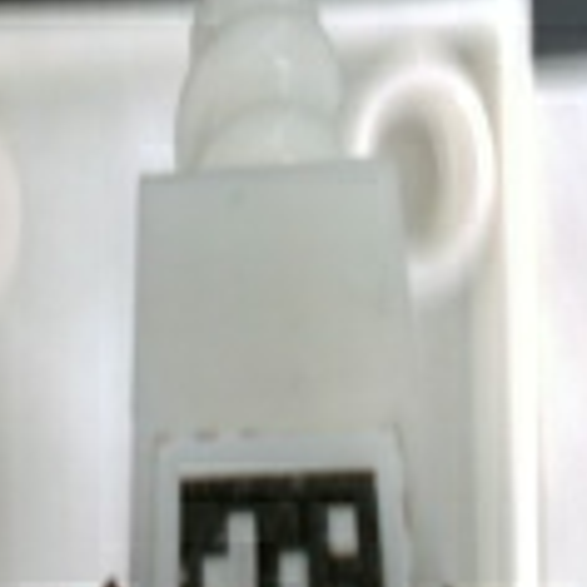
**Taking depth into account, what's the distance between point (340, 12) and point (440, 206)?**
Roughly 4.0 cm in a straight line.

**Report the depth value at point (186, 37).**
About 20.8 cm.

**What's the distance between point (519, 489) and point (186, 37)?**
Around 10.6 cm, point to point.

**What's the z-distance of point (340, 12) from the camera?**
Maybe 21.4 cm.

